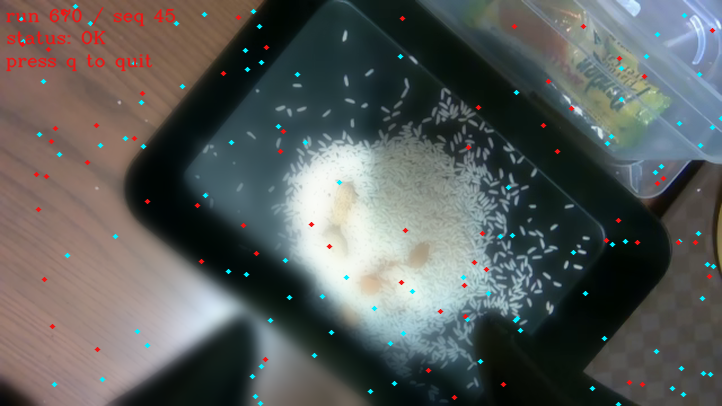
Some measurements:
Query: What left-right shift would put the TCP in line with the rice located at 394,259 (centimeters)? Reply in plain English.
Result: My estimate is 2.0 cm right.
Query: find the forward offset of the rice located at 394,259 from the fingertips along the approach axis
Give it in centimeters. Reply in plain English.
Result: About 12.8 cm.
